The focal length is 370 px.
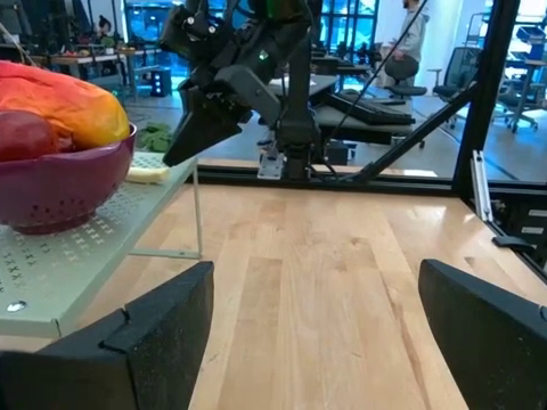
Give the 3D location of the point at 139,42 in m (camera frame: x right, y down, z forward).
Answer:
(-1.812, -2.200, 5.028)

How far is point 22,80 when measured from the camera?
0.819 feet

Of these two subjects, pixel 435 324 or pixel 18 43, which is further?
pixel 18 43

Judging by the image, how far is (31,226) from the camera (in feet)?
0.86

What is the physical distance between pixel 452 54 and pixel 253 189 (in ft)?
16.26

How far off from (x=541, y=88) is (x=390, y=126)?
4609 mm

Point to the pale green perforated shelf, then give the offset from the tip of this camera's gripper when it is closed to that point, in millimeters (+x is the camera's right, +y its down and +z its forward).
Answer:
[63,262], offset (-156, 19, 145)

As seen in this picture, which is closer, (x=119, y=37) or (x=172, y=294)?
(x=172, y=294)

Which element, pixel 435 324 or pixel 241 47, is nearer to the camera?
pixel 435 324

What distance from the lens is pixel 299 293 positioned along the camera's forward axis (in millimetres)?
472

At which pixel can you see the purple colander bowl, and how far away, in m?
(29, 188), 0.228 m

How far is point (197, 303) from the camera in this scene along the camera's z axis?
0.09 m

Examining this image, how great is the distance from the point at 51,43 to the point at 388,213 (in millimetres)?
5062

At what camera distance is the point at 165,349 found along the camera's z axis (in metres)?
0.07

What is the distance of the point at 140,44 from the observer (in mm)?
5041

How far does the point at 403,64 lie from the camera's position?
11.330 feet

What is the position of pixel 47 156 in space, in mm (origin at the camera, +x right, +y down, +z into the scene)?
(-137, -29, 225)

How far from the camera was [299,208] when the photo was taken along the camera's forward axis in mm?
709
